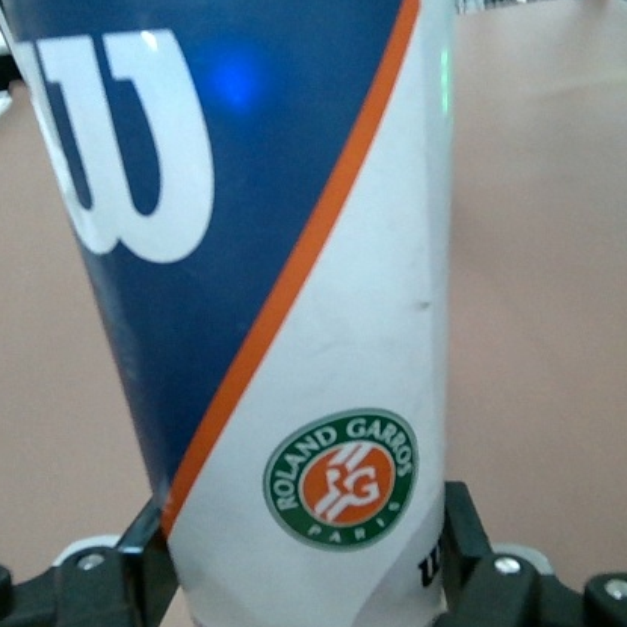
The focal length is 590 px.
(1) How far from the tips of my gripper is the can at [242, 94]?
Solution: 12.8 cm
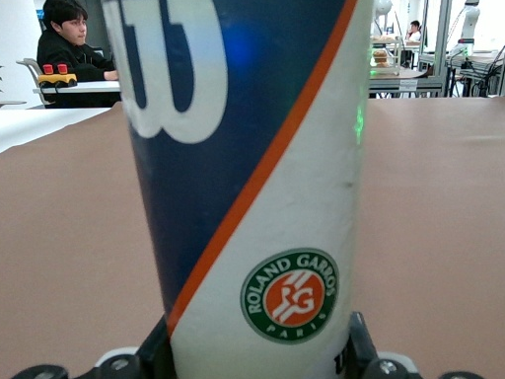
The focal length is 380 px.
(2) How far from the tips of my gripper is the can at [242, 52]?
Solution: 12.8 cm
